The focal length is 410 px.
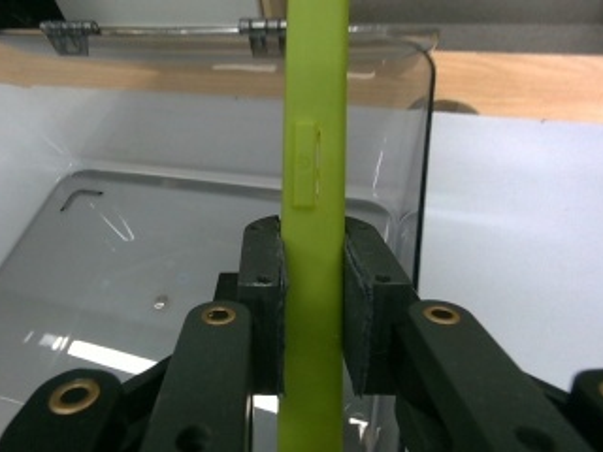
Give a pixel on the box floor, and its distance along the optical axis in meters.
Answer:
(157, 283), 0.217 meters

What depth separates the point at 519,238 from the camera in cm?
21.3

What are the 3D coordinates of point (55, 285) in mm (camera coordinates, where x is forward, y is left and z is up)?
(221, 139, -34)

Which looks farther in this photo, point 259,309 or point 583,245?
point 583,245

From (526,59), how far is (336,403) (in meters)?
0.332

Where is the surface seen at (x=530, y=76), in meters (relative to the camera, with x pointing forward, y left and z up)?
(0.309, -0.167, 0.110)

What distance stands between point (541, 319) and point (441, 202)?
0.074 meters

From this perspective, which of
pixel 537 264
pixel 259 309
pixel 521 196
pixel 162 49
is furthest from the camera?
pixel 521 196

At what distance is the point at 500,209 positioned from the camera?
0.224 meters

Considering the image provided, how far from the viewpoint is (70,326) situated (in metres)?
0.206

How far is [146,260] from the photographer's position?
226 mm

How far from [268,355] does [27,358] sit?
19.2 cm

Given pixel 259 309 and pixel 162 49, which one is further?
pixel 162 49

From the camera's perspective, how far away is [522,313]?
19.1 cm

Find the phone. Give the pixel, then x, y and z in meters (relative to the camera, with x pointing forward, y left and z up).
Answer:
[311, 234], at (0.081, -0.002, -0.002)

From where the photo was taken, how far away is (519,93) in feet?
0.986

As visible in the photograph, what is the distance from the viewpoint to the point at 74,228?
243mm

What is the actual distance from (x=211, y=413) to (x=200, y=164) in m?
0.235

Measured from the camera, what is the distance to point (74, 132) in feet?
0.872
